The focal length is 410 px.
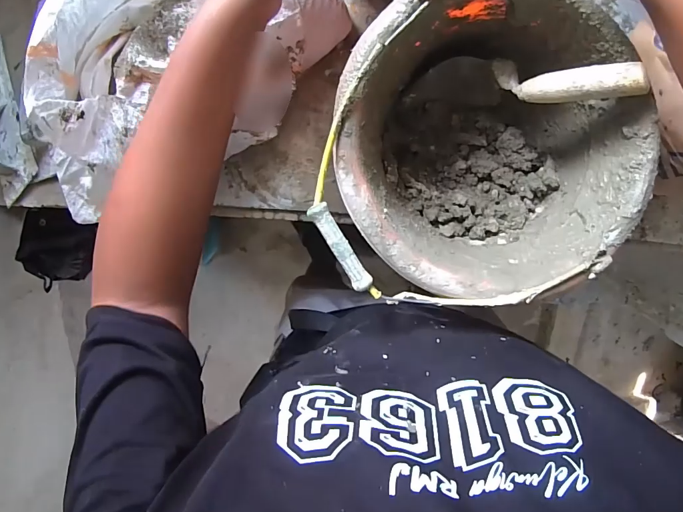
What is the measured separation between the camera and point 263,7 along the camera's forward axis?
10.19 inches

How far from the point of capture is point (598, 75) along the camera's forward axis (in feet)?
0.921

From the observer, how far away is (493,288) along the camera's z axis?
12.76 inches

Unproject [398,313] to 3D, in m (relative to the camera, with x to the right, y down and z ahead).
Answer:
(0.053, 0.054, 0.383)

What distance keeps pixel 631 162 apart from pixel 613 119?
0.050m

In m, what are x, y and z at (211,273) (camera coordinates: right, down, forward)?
(-0.478, 0.063, 1.447)

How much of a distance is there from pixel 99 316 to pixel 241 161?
284mm

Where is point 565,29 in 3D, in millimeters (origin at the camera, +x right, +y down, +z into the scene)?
(197, -214, 298)

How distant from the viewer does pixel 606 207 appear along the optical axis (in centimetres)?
33.0

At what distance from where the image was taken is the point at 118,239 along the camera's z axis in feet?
0.884

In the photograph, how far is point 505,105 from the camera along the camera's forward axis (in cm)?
43.7

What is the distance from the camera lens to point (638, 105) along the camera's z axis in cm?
28.5

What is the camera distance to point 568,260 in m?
0.326

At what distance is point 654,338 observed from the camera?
1471 mm

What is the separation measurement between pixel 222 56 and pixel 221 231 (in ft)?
3.939
